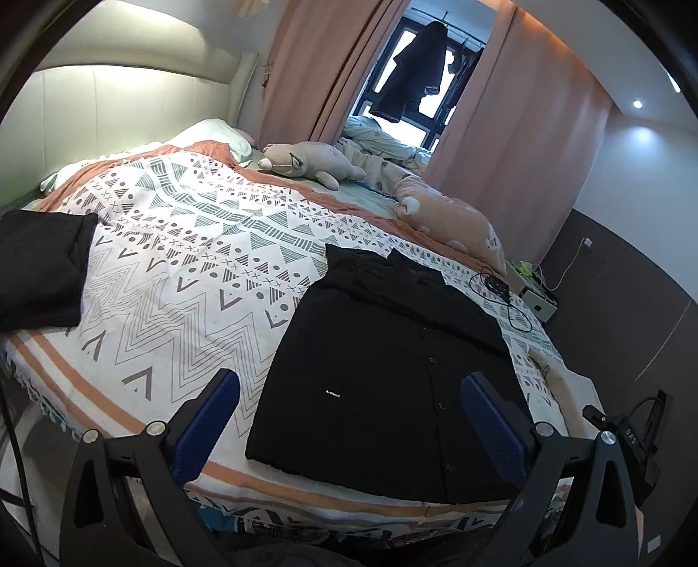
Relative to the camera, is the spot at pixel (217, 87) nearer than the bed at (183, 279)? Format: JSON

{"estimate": false}

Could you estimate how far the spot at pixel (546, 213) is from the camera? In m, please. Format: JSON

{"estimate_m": 1.573}

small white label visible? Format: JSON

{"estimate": true}

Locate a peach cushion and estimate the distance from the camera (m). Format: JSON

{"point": [454, 223], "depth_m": 1.161}

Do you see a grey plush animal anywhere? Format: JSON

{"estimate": true}

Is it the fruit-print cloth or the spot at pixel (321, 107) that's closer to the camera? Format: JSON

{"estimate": null}

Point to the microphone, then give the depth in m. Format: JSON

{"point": null, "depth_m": null}

